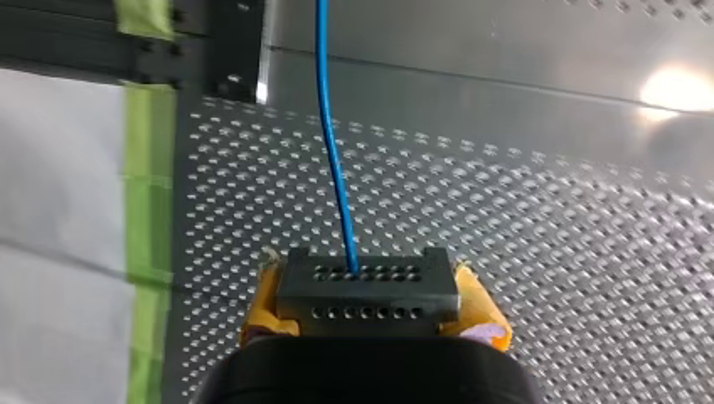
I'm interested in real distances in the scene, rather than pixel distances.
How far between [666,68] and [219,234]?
1.367 feet

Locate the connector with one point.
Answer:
[367, 292]

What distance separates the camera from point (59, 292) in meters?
0.580

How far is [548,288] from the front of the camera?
0.466m

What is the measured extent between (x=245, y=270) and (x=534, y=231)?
0.932 feet

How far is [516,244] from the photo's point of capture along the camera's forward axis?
1.506 feet

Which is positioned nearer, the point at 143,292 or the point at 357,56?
the point at 357,56

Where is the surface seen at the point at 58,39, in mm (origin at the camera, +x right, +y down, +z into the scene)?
(-287, -169, 485)

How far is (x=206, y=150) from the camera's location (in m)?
0.486

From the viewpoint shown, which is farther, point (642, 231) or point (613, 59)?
point (642, 231)

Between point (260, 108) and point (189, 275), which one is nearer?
point (260, 108)

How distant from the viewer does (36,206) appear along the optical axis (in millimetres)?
547

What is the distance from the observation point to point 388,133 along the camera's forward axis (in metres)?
0.448

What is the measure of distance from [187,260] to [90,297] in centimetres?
13.9

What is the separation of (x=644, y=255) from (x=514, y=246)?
10.7 cm

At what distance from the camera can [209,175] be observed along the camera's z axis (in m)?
0.492

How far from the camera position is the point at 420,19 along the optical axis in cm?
41.3

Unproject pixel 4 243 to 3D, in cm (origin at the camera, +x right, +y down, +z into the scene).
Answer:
(-40.3, 3.1, 57.6)
